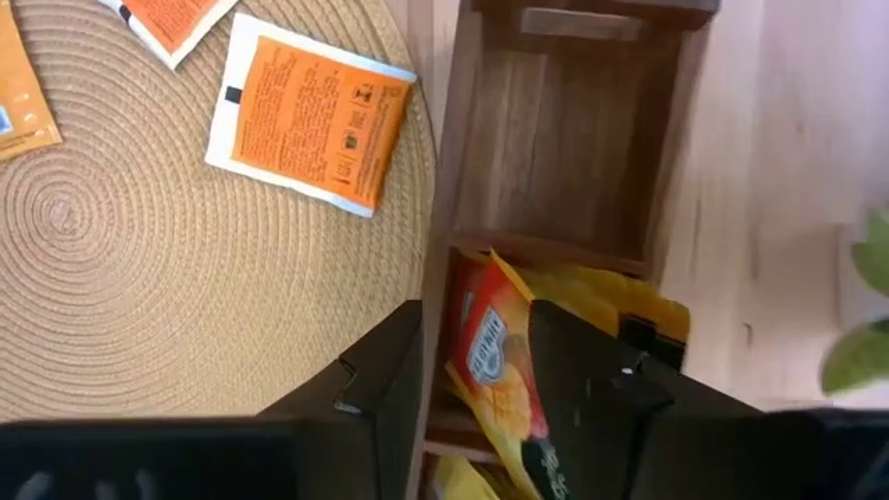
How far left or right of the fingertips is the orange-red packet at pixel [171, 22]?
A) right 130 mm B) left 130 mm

B) left 130 mm

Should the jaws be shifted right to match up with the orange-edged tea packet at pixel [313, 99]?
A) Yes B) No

B) No

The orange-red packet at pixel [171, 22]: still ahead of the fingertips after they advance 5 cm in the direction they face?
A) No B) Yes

B) Yes

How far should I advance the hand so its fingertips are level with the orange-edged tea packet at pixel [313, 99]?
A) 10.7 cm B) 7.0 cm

A) 10.7 cm

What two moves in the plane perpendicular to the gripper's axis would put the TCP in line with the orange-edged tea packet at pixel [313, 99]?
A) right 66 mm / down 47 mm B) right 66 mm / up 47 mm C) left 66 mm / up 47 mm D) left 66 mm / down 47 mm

C) left 66 mm / up 47 mm

